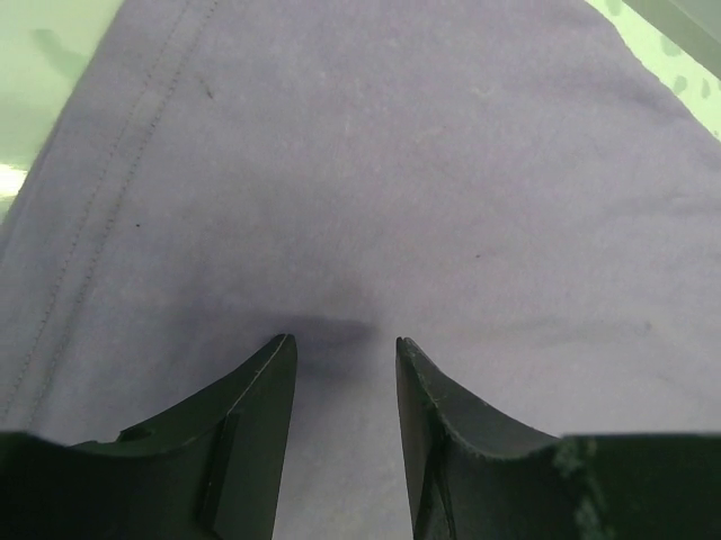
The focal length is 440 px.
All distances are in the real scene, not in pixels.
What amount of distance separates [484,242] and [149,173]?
0.411 feet

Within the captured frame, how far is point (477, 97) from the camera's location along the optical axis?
0.172m

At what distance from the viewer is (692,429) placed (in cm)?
25.9

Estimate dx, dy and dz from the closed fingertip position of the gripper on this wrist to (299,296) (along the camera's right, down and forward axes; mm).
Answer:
(-15, -17, 2)

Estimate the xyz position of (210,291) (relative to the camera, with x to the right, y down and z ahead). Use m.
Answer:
(-0.050, 0.006, 0.138)

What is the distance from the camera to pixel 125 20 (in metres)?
0.122

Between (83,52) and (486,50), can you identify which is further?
(486,50)

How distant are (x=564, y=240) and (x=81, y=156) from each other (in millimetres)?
188

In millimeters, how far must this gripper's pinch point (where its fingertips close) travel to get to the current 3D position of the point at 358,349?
15

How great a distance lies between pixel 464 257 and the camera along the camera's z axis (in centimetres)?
17.7

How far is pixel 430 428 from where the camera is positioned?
7.7 cm

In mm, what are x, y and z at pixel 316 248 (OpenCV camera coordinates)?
(-18, -9, 151)

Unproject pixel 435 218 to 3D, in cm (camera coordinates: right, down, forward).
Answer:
(2.6, -2.1, 17.0)

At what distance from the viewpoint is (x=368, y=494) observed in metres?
0.170

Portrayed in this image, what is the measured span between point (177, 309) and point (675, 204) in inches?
9.71

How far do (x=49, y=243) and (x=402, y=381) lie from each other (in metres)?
0.104

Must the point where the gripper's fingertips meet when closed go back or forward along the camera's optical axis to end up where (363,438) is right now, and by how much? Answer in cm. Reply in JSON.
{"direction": "forward", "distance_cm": 1.8}

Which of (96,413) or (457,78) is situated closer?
(96,413)

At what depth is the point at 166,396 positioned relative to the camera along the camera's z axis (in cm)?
13.6

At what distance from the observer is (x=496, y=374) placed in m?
0.191

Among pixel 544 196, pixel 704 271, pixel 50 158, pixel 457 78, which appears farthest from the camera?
pixel 704 271

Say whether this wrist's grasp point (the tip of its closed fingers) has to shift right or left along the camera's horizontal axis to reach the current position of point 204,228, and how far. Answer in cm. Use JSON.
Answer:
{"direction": "left", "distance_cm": 4.2}

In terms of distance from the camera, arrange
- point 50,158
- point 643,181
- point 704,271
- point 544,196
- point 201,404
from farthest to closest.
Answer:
1. point 704,271
2. point 643,181
3. point 544,196
4. point 50,158
5. point 201,404

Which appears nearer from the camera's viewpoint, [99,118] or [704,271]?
[99,118]

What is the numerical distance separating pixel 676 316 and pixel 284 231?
0.224 meters

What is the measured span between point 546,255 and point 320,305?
0.107 m

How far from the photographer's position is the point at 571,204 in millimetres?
199
